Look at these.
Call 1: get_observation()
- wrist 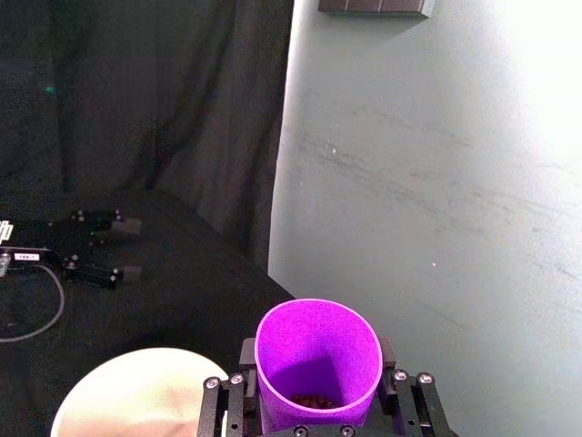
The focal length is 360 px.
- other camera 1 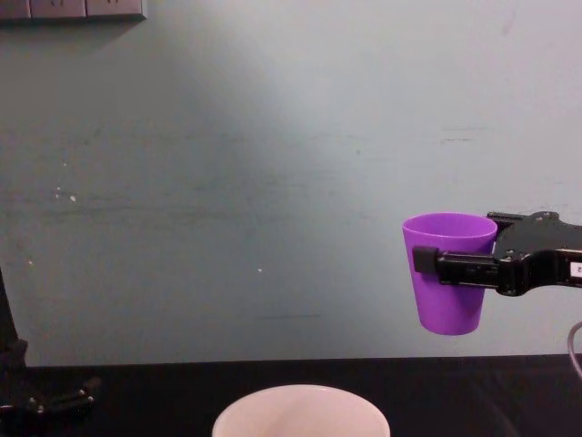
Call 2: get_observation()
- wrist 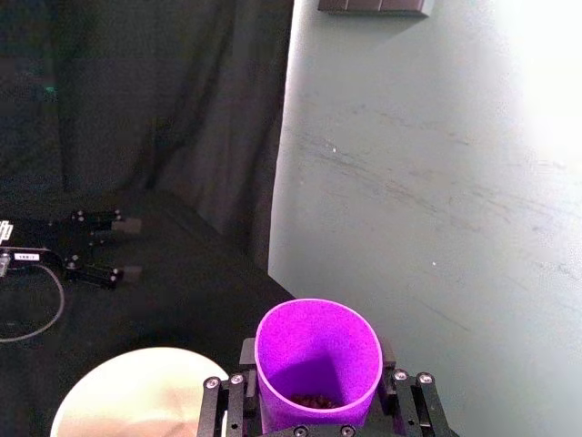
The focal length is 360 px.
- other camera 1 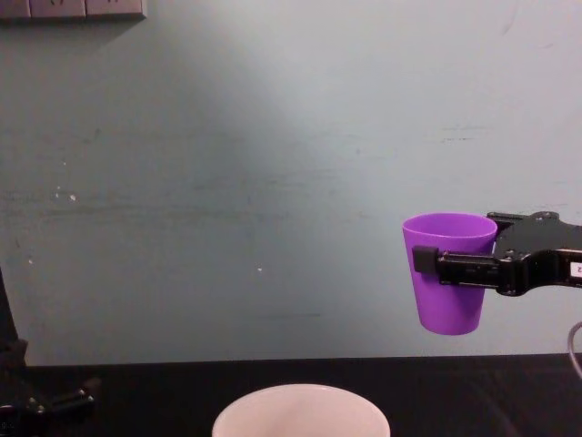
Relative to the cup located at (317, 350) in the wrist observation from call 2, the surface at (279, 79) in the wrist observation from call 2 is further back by 27.7 inches.
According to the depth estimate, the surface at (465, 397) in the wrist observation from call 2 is 27.3 inches from the camera.
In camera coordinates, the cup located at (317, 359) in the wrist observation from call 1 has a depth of 6.5 inches.
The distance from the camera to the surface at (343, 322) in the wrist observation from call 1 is 6.1 inches.
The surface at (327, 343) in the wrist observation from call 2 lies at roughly 6.5 inches from the camera.
